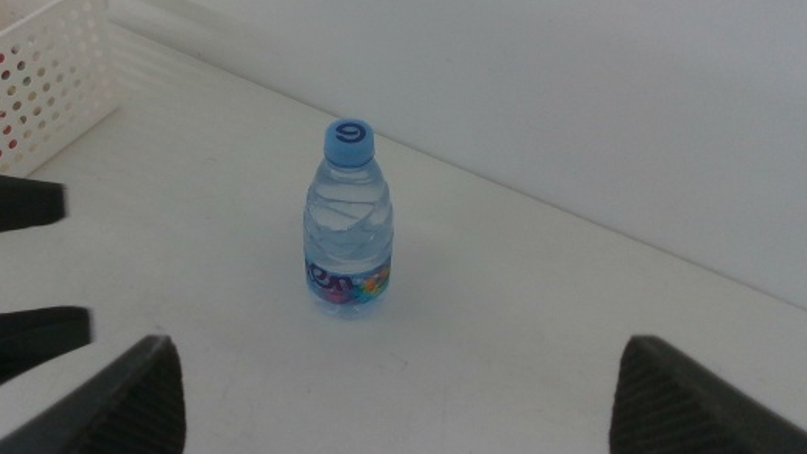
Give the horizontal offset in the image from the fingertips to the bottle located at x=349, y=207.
Left 14 mm
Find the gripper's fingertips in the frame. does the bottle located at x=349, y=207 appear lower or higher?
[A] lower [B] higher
B
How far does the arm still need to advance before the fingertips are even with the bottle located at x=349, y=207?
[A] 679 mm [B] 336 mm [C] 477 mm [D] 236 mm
B
